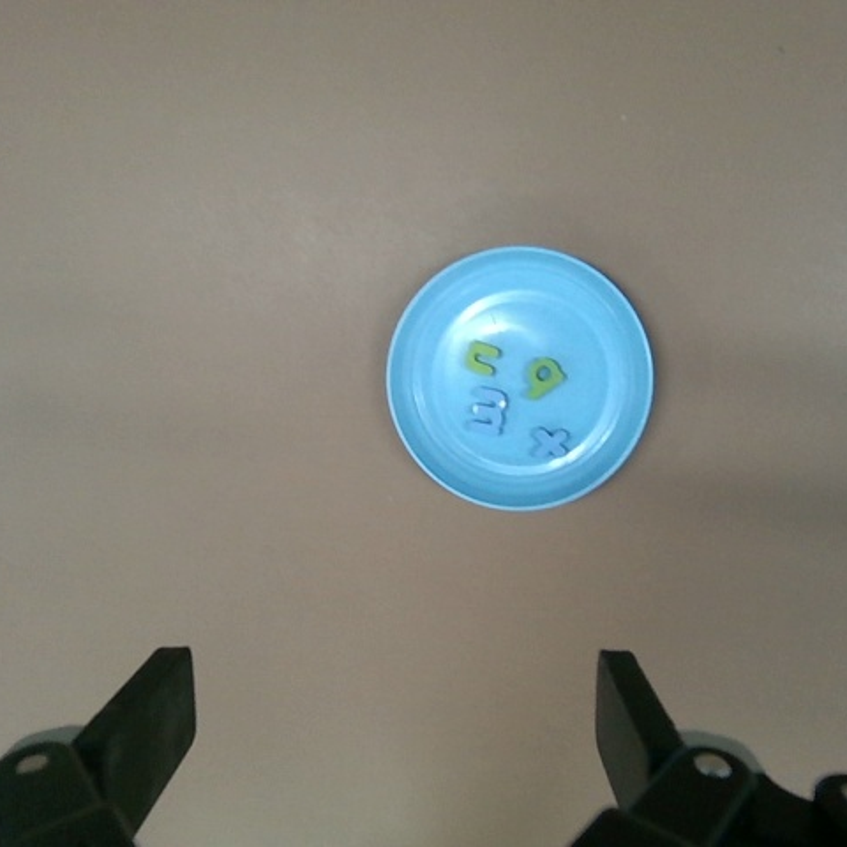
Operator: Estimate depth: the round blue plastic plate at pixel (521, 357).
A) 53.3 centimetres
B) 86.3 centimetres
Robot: A) 53.3 centimetres
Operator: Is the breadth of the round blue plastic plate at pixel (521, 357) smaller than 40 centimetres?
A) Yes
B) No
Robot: A) Yes
